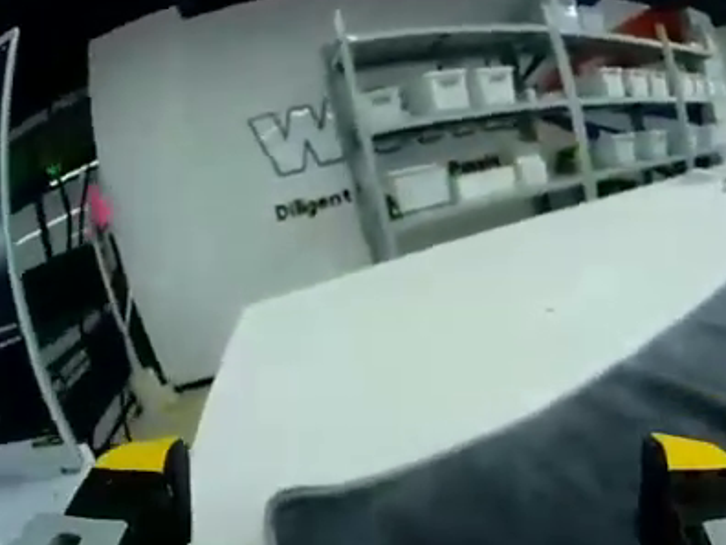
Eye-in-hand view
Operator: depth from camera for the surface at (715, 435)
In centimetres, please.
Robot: Close to 17.4 centimetres.
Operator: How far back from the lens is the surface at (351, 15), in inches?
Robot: Approximately 106.1 inches.
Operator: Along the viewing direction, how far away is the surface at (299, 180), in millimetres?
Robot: Around 2818 millimetres.
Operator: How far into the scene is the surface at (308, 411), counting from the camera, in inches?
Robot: The surface at (308, 411) sits about 16.1 inches away.
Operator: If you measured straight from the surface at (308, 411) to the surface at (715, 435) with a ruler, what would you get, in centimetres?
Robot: Looks like 39.1 centimetres.
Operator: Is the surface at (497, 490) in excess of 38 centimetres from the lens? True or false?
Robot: false
